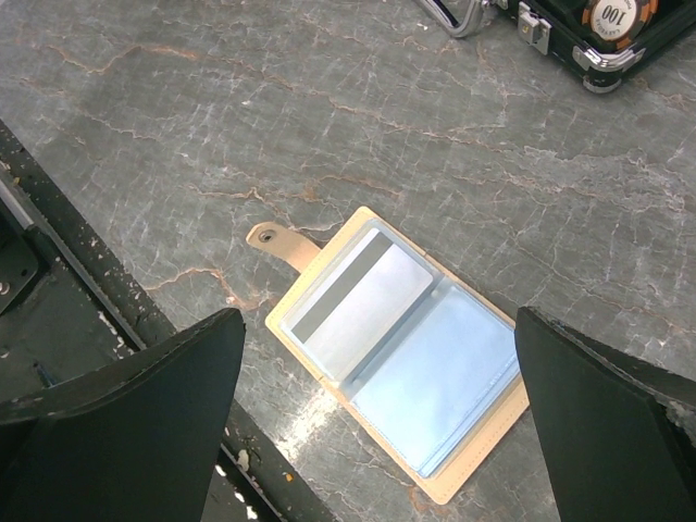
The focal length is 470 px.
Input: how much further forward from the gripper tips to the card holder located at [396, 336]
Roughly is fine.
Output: 6 centimeters.
